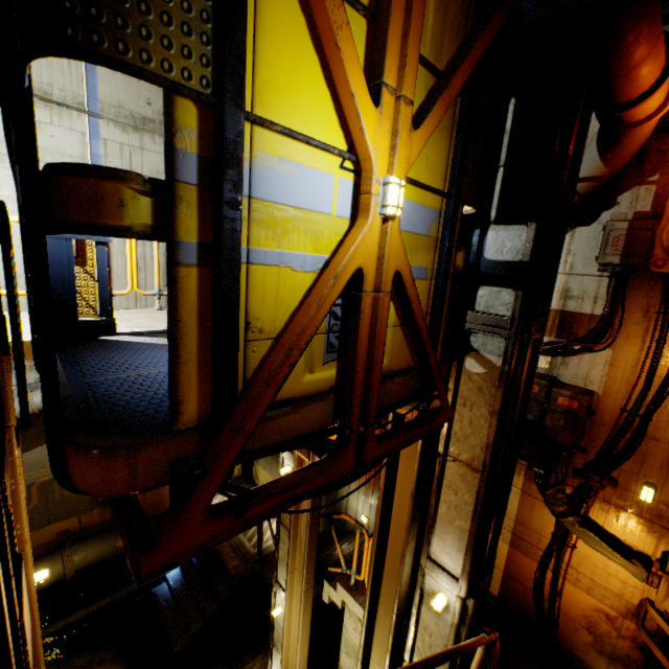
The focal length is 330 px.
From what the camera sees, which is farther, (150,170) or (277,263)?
(150,170)

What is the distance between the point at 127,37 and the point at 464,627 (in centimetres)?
548

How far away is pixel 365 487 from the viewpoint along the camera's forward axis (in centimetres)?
841

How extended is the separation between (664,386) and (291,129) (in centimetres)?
539

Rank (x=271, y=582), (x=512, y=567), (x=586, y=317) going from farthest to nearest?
1. (x=271, y=582)
2. (x=512, y=567)
3. (x=586, y=317)

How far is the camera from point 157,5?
1.08 metres

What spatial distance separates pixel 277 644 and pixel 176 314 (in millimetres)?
8710

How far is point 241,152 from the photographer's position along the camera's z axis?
1333 mm

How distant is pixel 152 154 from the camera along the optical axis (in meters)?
8.88

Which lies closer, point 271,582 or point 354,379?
point 354,379

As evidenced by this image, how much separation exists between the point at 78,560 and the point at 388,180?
11732 mm

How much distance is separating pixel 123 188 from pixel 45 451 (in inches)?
420

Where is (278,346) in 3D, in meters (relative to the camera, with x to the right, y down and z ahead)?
(-0.27, 0.06, 1.61)

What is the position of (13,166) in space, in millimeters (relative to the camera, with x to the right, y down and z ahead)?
(-2414, -1260, 2512)

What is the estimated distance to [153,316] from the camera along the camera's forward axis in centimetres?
545

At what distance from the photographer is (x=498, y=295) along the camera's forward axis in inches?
127

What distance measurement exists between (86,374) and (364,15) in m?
2.84

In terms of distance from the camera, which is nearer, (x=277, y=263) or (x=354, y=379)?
(x=277, y=263)

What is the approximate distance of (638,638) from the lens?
4.69 m

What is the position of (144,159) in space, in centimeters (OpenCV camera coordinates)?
(-499, -460, 880)

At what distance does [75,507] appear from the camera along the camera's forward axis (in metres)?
9.38

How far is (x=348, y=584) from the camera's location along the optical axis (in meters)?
6.28

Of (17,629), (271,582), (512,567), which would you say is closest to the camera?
(17,629)
